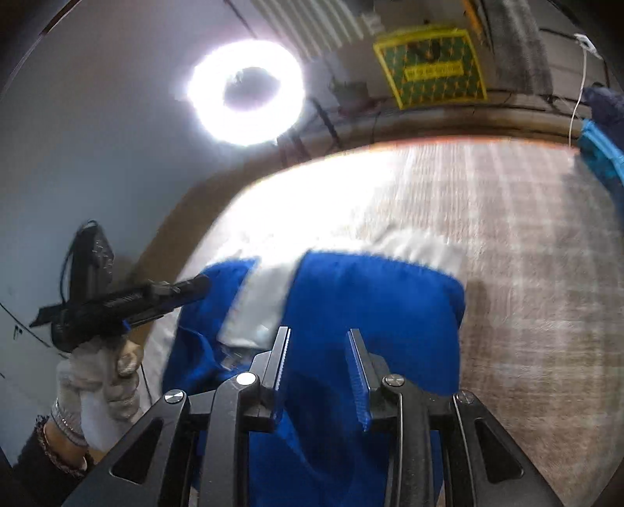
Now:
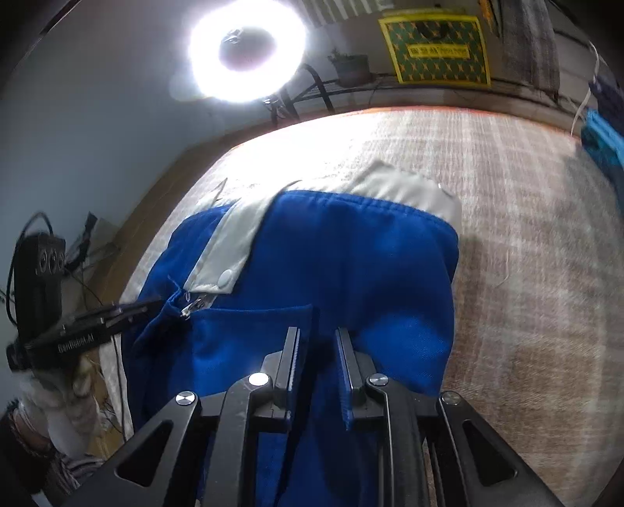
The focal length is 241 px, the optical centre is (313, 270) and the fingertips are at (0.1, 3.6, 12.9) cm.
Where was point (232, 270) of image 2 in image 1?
[268, 327]
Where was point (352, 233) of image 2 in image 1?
[371, 288]
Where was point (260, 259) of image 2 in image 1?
[290, 315]
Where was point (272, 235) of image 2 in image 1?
[300, 293]
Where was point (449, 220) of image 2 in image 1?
[456, 275]
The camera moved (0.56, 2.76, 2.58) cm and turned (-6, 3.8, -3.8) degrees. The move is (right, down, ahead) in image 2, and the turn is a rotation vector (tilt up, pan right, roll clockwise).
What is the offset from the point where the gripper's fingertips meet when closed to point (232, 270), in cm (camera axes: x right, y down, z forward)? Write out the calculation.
Same point in image 1: (268, 327)
Lens distortion: too large to triangulate
Depth ≈ 16.1 cm
Right of the camera ≈ -5.7 cm
Down from the camera ≈ 0.0 cm
Offset = (right, down, depth) - fingertips = (-5.7, 0.0, 16.1) - (0.1, 3.6, 12.9) = (-5.8, -3.6, 3.2) cm
Between the fingers? no
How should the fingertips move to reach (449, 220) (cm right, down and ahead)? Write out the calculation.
Same point in image 1: (456, 275)
Lens distortion: too large to triangulate
Depth ≈ 13.0 cm
Right of the camera ≈ 8.4 cm
Down from the camera ≈ -3.1 cm
Offset = (right, down, depth) - fingertips = (8.4, -3.1, 13.0) - (0.1, 3.6, 12.9) = (8.3, -6.7, 0.1) cm
Between the fingers? no
